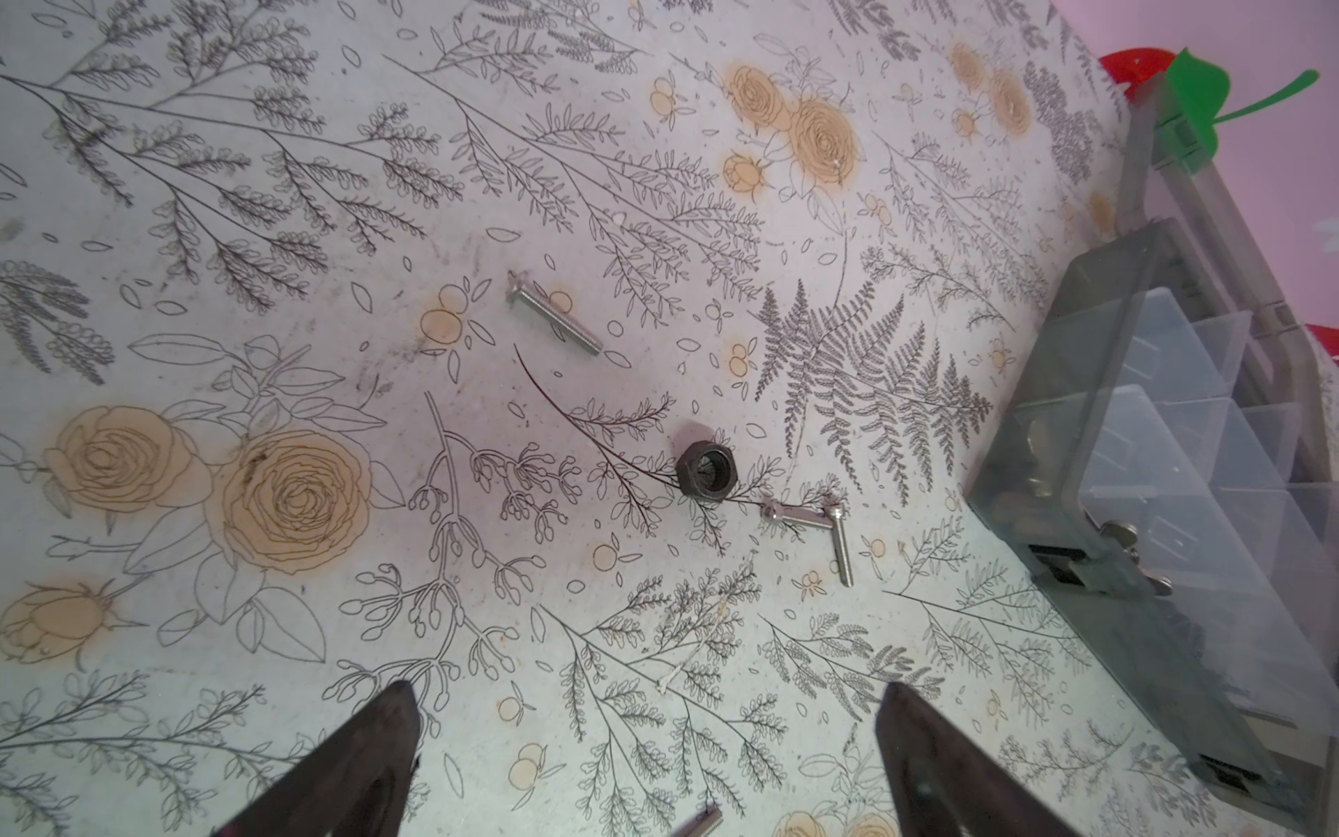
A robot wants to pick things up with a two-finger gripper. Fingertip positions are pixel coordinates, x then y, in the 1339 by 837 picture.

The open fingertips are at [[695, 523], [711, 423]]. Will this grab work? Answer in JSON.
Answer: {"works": true}

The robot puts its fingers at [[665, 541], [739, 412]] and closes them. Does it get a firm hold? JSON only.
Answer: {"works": true}

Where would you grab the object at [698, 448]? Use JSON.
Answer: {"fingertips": [[697, 412], [706, 529]]}

